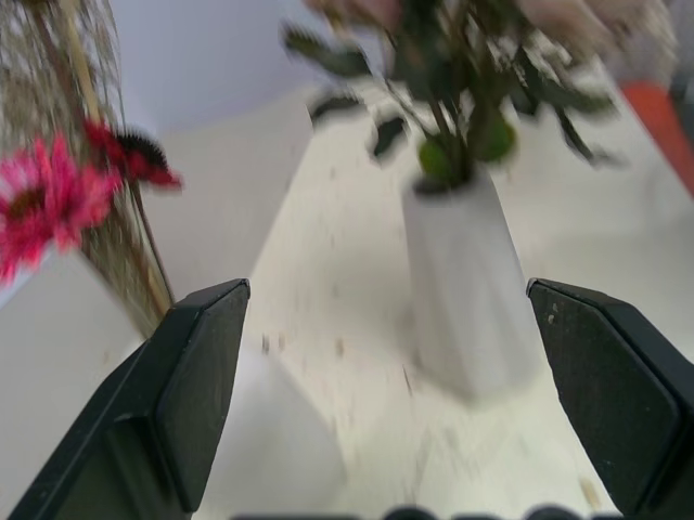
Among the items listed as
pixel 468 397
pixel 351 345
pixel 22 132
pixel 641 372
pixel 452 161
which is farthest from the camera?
pixel 351 345

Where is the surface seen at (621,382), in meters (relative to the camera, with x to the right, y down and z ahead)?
(0.045, 0.020, 0.070)

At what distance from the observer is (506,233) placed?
20.8 centimetres

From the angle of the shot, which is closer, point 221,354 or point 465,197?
point 221,354

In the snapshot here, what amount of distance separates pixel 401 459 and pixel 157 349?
0.235 m

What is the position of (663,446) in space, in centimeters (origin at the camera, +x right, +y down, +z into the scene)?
(4.6, 2.7, 6.1)

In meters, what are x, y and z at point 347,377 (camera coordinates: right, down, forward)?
(0.000, 0.087, 0.319)

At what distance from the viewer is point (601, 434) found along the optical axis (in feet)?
0.250

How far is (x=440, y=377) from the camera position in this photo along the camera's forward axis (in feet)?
0.859

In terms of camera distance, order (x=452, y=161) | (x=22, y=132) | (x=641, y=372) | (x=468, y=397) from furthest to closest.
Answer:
(x=468, y=397), (x=452, y=161), (x=22, y=132), (x=641, y=372)

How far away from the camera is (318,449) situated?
0.247 m

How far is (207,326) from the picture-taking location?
0.247 ft

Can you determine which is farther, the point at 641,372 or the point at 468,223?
the point at 468,223

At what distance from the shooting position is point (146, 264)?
7.10 inches

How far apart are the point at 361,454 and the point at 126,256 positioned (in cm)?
19.2

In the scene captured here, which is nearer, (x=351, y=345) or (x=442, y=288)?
(x=442, y=288)

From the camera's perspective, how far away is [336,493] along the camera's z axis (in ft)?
0.856

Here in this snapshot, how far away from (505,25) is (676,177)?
1.019 feet

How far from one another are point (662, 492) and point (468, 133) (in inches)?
5.97

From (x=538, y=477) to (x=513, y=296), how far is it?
105 mm

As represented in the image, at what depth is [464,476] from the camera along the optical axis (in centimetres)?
24.8

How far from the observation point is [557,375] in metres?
0.091

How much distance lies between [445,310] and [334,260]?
21.2 cm
